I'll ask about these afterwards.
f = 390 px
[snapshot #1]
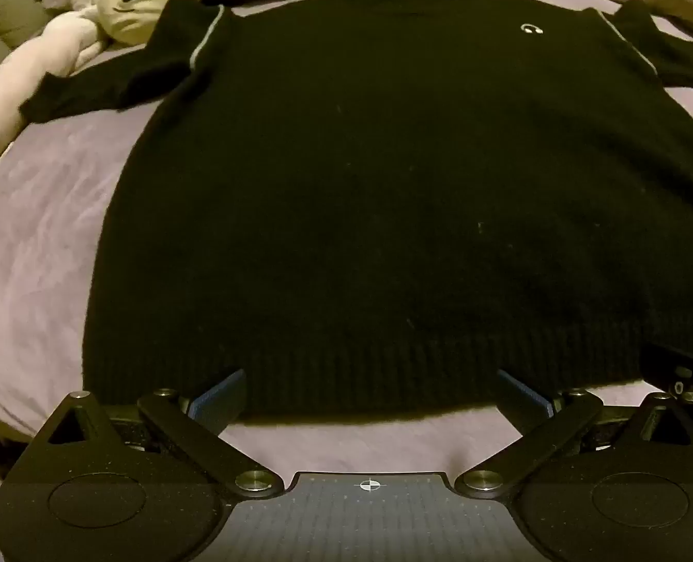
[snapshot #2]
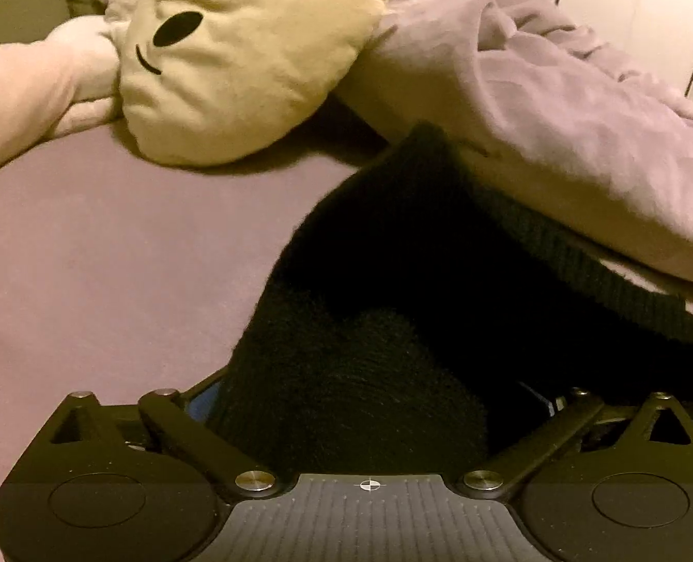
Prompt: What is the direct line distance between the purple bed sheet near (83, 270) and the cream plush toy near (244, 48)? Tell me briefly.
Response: About 17.6 centimetres, straight-line.

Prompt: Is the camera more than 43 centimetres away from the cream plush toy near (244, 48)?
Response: No

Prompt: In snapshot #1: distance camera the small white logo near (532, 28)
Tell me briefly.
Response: 38.6 centimetres, roughly.

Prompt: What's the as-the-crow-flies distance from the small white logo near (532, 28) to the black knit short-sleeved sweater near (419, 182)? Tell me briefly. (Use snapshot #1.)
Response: Looks like 36.1 centimetres.

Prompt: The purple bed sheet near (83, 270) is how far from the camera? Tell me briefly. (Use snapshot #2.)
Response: The depth is 18.3 centimetres.

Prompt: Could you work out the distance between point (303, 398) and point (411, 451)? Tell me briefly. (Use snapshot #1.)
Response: I get 6.5 centimetres.

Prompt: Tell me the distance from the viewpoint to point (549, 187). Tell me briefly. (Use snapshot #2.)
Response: The depth is 22.7 centimetres.

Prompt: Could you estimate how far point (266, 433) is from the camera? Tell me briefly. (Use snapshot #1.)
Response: 20.3 centimetres.

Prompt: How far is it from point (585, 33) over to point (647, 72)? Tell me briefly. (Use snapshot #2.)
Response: Roughly 14.1 centimetres in a straight line.

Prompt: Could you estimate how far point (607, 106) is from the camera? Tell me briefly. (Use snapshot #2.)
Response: That's 22.4 centimetres.

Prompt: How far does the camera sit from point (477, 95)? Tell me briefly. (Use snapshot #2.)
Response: I'd estimate 21.4 centimetres.

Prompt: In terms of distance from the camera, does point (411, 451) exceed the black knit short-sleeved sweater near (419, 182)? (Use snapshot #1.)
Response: No

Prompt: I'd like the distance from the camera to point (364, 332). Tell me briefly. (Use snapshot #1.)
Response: Point (364, 332) sits about 21.1 centimetres away.

